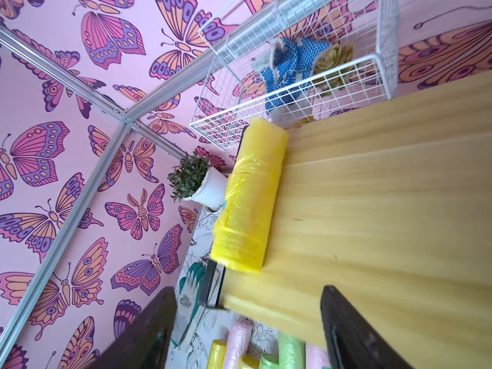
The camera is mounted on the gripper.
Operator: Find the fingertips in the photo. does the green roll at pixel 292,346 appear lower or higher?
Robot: In the photo, the green roll at pixel 292,346 appears lower than the fingertips.
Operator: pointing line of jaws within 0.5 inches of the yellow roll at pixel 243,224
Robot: No.
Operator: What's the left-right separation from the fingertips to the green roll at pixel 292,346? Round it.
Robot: Right 4 inches.
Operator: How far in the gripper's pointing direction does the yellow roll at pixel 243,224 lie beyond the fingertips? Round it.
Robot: 3 inches.
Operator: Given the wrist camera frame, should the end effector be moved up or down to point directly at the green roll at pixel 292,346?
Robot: Down.
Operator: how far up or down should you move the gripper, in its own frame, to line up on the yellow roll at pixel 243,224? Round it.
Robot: Down 1 inch.
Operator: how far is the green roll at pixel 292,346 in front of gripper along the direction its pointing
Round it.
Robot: 7 inches.
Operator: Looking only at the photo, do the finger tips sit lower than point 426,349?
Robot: No.
